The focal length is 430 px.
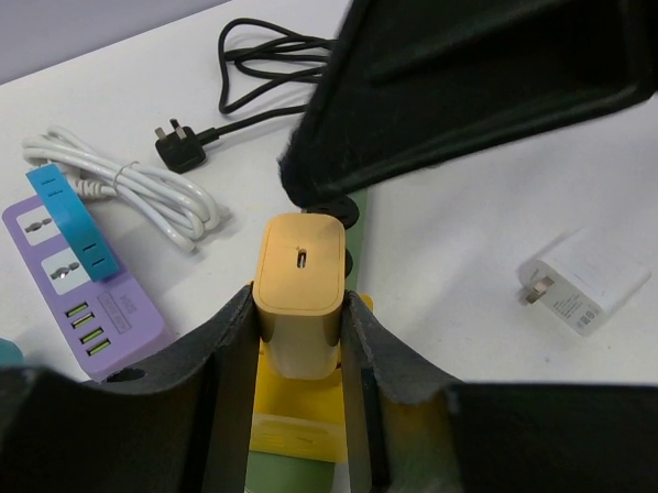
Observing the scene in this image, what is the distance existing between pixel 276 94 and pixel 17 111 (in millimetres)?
258

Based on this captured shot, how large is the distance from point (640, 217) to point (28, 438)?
1.418 feet

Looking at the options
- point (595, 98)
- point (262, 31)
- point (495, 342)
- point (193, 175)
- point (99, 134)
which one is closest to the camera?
point (595, 98)

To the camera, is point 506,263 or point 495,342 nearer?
point 495,342

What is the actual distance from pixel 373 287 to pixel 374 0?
0.749ft

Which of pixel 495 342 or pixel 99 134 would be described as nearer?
pixel 495 342

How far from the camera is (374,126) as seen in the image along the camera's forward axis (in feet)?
0.333

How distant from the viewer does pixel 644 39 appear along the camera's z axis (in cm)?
7.9

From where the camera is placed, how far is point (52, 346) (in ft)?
0.866

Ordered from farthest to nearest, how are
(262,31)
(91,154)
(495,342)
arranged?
(262,31) > (91,154) > (495,342)

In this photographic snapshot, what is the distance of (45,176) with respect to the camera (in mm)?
235

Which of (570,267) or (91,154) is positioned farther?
(91,154)

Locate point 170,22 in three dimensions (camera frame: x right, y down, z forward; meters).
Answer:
(-0.208, -0.293, 0.554)

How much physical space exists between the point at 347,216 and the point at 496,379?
0.142 meters

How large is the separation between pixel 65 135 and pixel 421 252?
291mm

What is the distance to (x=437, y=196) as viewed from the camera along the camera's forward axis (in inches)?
14.30

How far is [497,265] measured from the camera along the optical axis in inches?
12.59

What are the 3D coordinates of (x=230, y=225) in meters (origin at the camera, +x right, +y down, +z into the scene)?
(-0.077, -0.017, 0.334)

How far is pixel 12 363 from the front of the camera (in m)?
0.221

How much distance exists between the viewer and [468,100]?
0.096 metres

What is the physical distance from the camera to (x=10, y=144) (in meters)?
0.384

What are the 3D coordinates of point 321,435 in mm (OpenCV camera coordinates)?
(-1, 14, 31)

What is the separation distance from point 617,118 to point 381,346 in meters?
0.479
